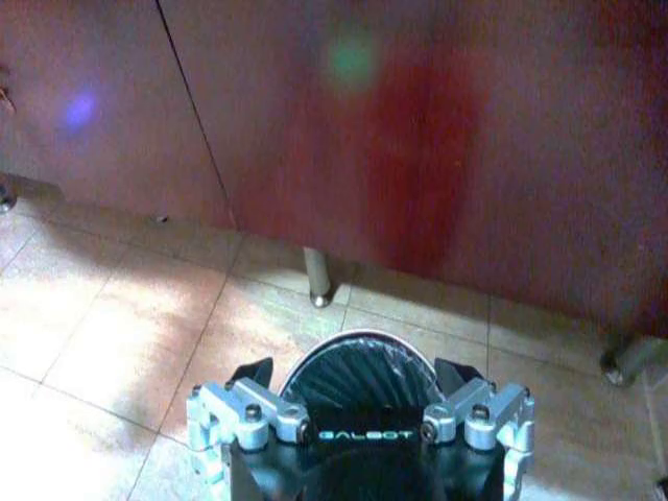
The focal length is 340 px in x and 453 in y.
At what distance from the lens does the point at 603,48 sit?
0.950 feet

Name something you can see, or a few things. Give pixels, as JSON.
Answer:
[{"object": "black trash bin", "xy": [355, 358]}]

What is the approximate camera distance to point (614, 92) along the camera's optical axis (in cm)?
30.9

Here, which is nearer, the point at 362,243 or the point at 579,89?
the point at 579,89

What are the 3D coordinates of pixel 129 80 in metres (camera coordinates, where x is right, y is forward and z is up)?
(-0.300, 0.490, 0.193)

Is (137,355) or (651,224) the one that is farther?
(137,355)

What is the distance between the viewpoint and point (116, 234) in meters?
0.963

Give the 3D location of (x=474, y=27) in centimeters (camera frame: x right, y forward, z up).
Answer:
(12.8, 31.2, 16.0)

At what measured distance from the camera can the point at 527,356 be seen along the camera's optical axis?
67.6 centimetres

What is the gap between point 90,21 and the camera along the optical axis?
0.448m

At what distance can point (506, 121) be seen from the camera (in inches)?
14.07

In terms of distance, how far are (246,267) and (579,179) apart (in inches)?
27.90

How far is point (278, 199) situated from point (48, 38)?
1.221ft

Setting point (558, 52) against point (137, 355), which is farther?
point (137, 355)

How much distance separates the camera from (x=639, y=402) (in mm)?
614

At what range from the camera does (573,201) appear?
0.391 meters

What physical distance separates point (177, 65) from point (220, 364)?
1.592 ft

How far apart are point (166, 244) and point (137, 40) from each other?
1.832ft
